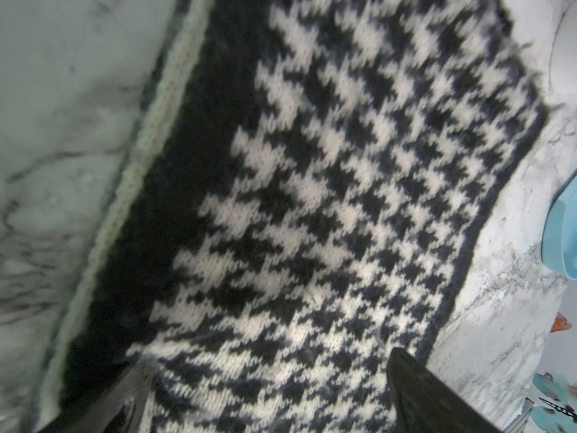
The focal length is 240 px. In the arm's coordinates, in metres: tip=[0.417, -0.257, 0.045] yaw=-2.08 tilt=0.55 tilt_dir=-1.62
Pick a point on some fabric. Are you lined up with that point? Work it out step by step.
Fabric: at (357, 125)
Where the gripper would land: (238, 322)
Offset right in the image ~ 0.056 m
Offset up in the image ~ 0.085 m
Image right, in the arm's axes = (cos(yaw), sin(yaw)) = (cos(-2.08), sin(-2.08)) = (-0.487, -0.873)
Image up, in the arm's axes = (-sin(yaw), cos(yaw)) = (0.873, -0.487)
Move = offset right * image right + offset up * image up = 0.056 * (-0.487, -0.873) + 0.085 * (0.873, -0.487) = (0.047, -0.090) m
Target = tip + move = (0.417, -0.257) + (0.047, -0.090) = (0.464, -0.347) m
Distance to move = sqrt(0.047**2 + (-0.090)**2) = 0.102 m
Lined up (within 0.02 m)? 0.102 >= 0.02, so no
